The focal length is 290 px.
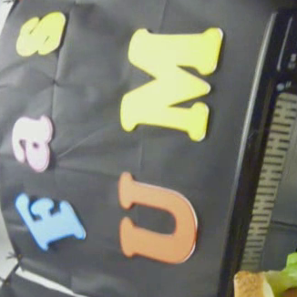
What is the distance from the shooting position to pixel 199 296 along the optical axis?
2.635 ft

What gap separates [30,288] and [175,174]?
97.4 centimetres

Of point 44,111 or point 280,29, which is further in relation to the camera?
point 44,111

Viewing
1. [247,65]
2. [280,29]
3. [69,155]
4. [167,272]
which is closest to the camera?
[280,29]

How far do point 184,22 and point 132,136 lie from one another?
404 millimetres

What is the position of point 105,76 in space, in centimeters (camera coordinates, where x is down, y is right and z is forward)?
(-26.4, -15.7, 91.5)

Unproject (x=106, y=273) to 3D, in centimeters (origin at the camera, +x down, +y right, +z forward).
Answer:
(49.8, -18.7, 99.2)

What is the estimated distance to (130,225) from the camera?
0.919 metres

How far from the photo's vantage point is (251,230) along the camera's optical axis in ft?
0.789

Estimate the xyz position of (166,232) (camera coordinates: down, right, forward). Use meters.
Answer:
(0.287, 0.048, 0.854)

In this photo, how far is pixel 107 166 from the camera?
0.945 meters

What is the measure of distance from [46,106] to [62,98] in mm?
91

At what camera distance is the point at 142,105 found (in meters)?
0.860

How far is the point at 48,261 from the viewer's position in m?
1.153

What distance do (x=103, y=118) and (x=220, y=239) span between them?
55.8 centimetres

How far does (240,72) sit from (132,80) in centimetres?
31.6

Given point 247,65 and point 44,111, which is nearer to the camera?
point 247,65

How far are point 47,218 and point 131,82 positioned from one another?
671mm

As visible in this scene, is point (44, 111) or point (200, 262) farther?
point (44, 111)

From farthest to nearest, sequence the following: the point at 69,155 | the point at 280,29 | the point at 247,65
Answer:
the point at 69,155
the point at 247,65
the point at 280,29

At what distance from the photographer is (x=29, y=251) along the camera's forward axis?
1.207 m

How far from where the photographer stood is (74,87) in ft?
3.224

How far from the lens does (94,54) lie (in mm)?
928
